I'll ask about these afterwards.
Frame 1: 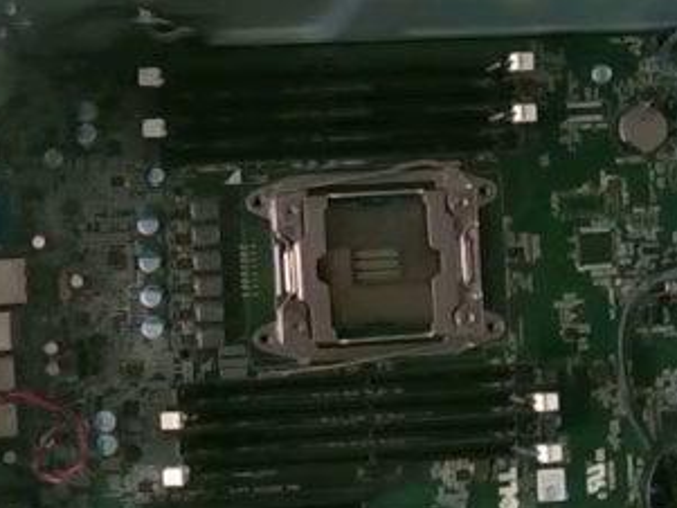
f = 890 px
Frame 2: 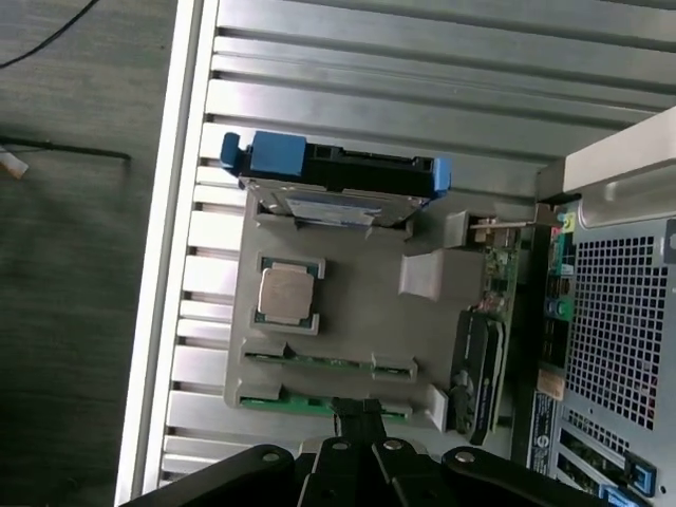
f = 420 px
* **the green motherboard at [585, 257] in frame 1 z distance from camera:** 38.1 centimetres
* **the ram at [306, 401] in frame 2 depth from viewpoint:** 34.6 centimetres
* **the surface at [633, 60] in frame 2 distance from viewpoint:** 37.9 centimetres
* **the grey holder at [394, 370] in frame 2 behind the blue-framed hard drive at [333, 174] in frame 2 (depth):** 12.7 centimetres
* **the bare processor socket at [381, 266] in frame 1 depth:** 36.5 centimetres
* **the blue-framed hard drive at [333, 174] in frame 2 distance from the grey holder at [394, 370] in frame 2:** 19.2 centimetres
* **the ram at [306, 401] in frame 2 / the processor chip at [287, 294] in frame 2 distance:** 9.1 centimetres
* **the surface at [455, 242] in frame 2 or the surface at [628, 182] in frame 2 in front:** the surface at [628, 182] in frame 2
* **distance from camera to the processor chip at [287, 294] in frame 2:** 34.6 centimetres
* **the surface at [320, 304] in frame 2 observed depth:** 36.1 centimetres
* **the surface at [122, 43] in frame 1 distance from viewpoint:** 33.5 centimetres
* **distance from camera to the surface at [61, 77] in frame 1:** 34.7 centimetres
